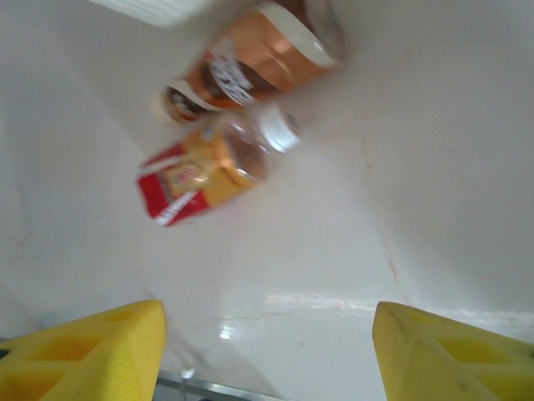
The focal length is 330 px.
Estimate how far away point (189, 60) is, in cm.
29.3
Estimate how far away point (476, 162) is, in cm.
20.1
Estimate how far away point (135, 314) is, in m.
0.080
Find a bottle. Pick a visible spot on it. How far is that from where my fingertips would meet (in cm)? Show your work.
Where the fingertips would meet: at (270, 317), depth ≈ 9.4 cm
Bottle: at (219, 162), depth ≈ 22.1 cm
Forward = object depth − fingertip depth = 22.1 − 9.4 = 12.7 cm
Right of the fingertips ≈ -3.2 cm
Down from the fingertips ≈ -5.9 cm
Distance = √(forward² + right² + down²) = √(12.7² + (-3.2)² + (-5.9)²) = 14.4 cm
